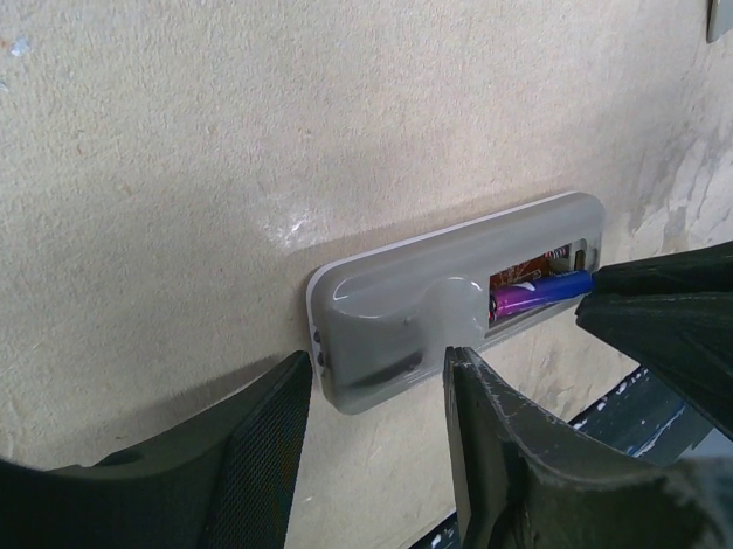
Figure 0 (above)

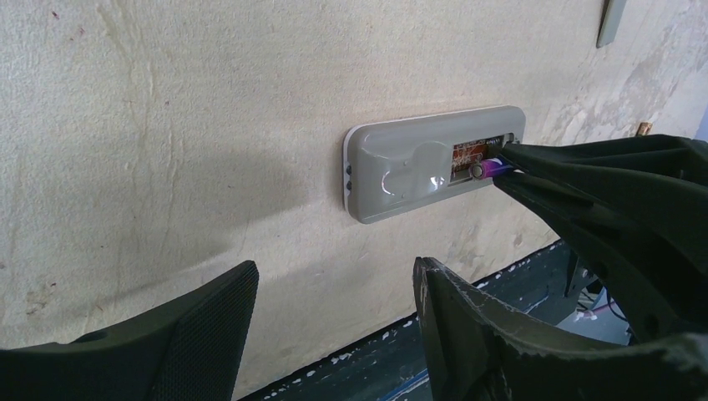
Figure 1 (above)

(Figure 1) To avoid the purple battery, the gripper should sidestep left.
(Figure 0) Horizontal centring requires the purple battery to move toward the left.
